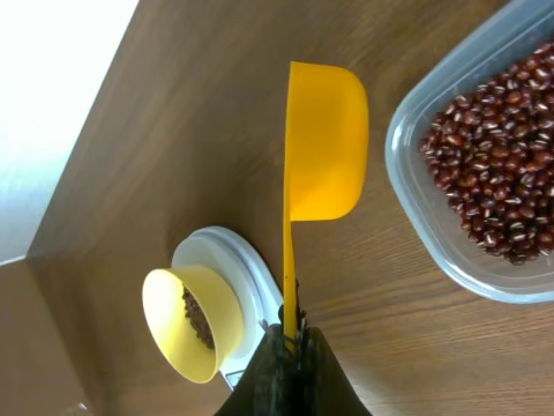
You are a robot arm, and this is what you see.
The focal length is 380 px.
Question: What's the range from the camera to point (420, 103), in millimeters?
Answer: 176 millimeters

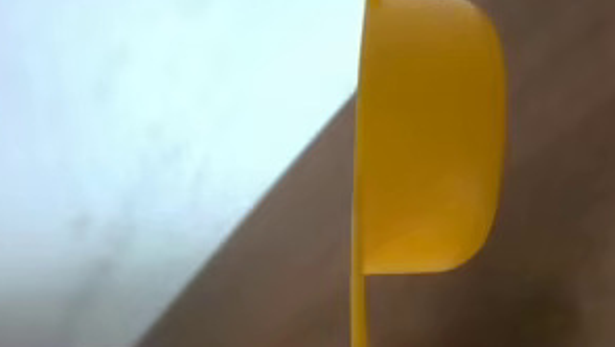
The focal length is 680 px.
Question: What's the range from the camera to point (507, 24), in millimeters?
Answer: 436 millimeters

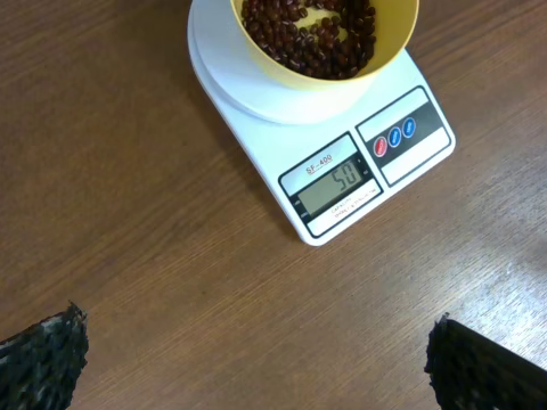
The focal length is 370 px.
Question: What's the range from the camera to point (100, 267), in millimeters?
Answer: 271 millimeters

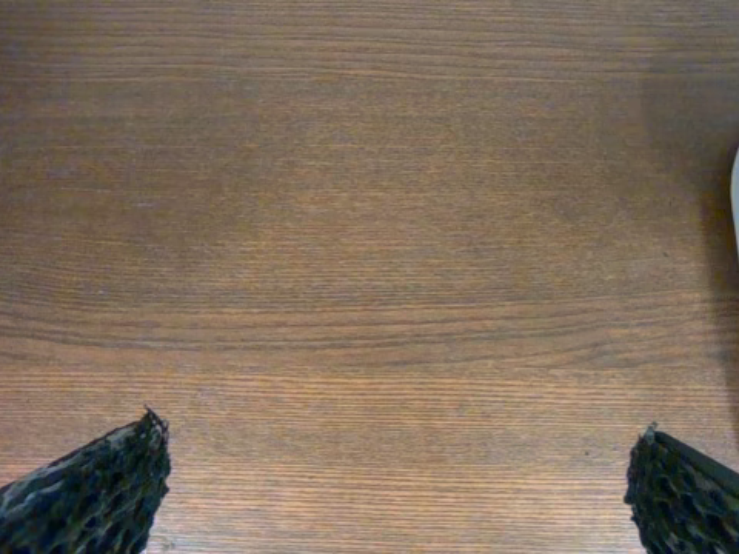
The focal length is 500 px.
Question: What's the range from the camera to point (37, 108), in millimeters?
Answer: 318 millimeters

